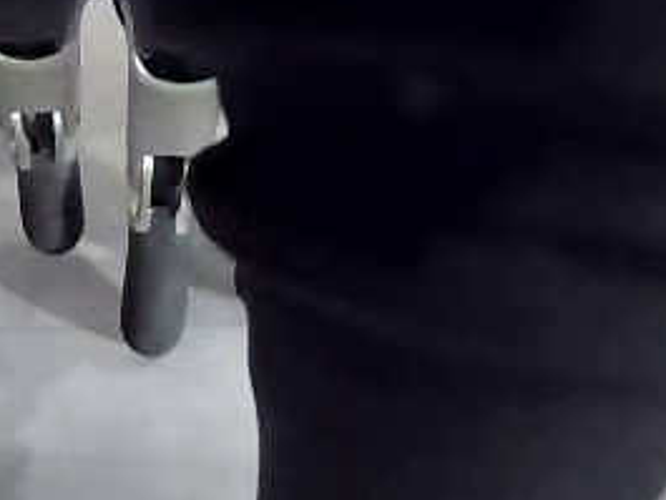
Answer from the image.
direct distance the point at (596, 192)–the point at (664, 11) (mm):
10
viewer distance to the point at (277, 280) (mm):
56
the point at (632, 327) depth value (mm):
54
the point at (596, 192) depth from viewpoint (mm):
52
